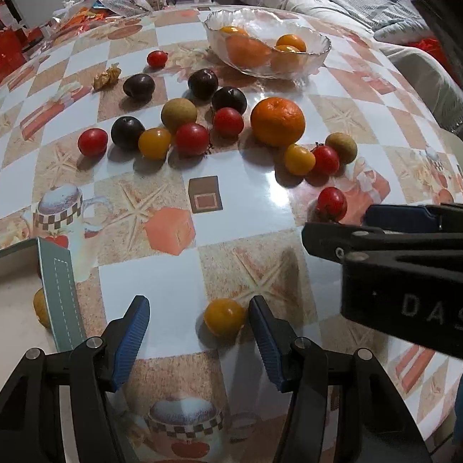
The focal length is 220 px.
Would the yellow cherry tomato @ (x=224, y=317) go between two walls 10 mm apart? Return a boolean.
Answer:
False
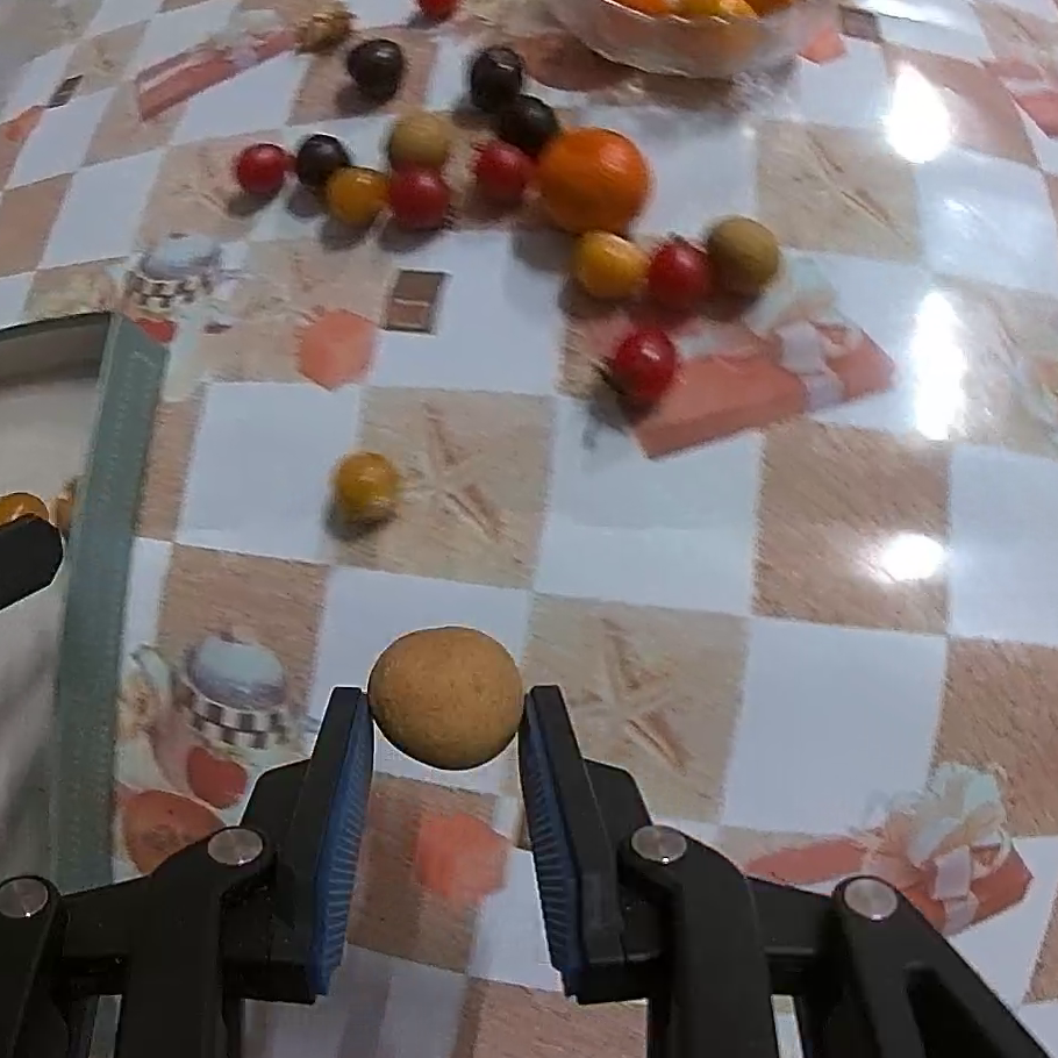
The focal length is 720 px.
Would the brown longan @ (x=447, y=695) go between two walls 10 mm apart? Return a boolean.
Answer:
False
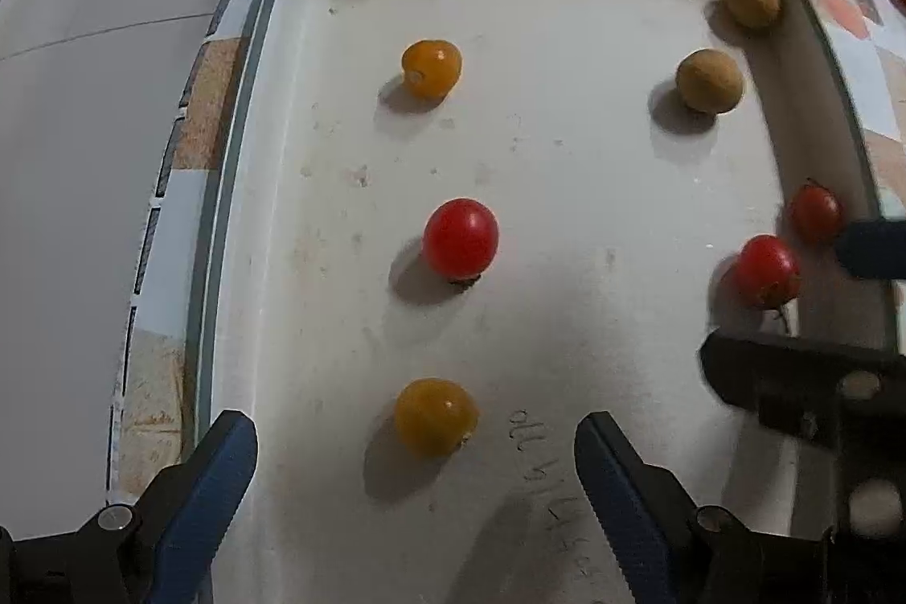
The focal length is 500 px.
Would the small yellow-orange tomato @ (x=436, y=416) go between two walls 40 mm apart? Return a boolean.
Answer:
True
